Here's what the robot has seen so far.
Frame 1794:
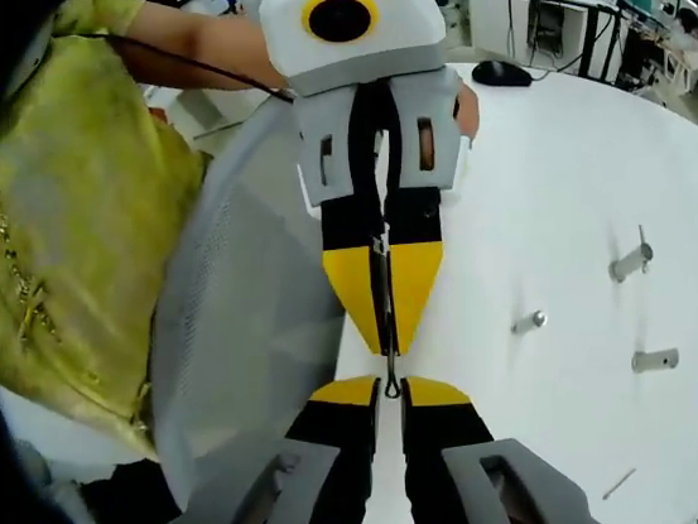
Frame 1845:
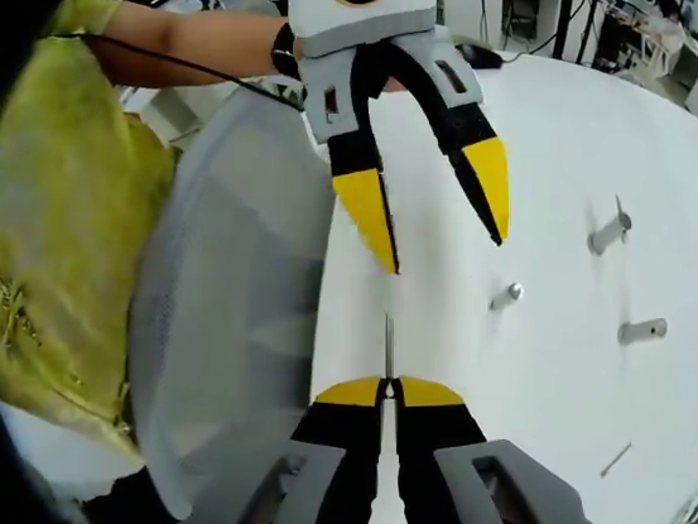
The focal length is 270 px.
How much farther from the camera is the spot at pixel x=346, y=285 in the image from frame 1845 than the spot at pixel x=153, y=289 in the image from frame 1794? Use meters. 0.098
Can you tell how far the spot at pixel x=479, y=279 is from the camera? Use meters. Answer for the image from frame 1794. 0.246
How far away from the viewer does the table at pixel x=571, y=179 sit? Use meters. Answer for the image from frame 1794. 0.239
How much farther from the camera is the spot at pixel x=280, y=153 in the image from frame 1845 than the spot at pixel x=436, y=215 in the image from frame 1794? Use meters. 0.200
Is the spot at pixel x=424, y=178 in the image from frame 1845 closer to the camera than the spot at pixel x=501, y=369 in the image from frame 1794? No.
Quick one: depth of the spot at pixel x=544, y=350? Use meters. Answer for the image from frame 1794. 0.197
